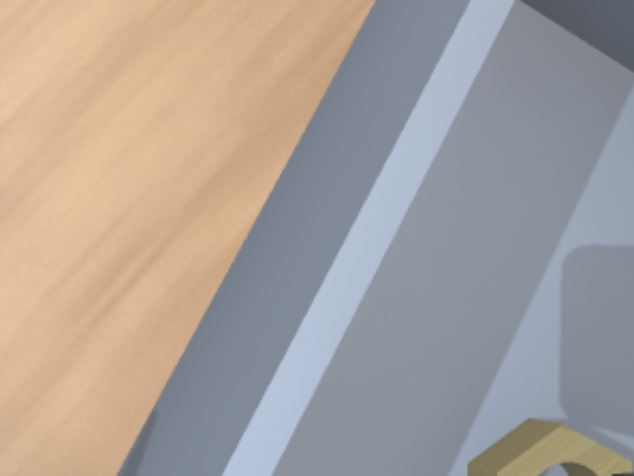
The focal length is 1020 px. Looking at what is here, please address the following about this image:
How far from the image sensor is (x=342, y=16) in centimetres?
19.5

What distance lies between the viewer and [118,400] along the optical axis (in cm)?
17.8

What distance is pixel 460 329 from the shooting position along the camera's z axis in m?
0.191

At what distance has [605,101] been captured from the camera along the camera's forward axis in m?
0.203

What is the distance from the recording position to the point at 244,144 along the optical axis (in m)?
0.188

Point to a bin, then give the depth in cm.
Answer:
(590, 265), 19.9 cm

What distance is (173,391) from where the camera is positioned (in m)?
0.165

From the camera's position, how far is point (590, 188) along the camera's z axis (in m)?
0.200

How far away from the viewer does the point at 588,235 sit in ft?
0.654
